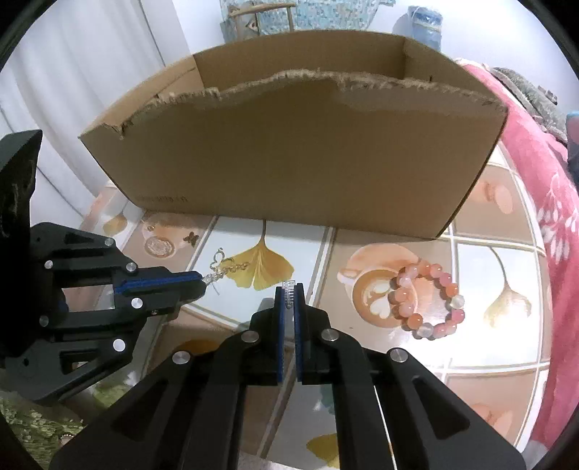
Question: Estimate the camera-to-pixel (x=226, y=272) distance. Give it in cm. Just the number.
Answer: 15.4

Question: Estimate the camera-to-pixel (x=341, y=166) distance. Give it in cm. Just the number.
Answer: 10.8

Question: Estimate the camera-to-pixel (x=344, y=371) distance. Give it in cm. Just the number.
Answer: 6.0

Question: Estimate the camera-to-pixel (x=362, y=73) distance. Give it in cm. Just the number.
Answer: 21.3

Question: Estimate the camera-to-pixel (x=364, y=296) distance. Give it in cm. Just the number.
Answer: 13.0

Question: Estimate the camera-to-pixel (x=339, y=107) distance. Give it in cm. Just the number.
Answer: 7.9

